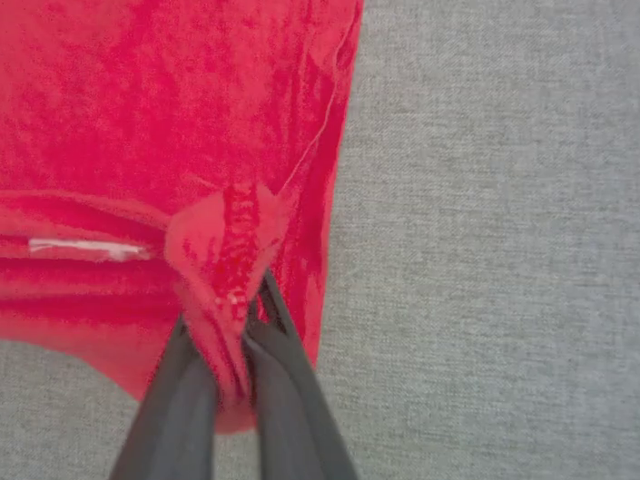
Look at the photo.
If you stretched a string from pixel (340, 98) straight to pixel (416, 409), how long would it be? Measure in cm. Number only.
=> 10.5
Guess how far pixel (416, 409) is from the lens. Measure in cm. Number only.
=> 15.3
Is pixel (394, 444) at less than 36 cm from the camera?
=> yes
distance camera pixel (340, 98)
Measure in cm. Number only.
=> 16.0
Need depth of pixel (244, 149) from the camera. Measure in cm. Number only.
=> 15.5
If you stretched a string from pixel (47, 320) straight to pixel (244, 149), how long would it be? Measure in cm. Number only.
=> 9.3
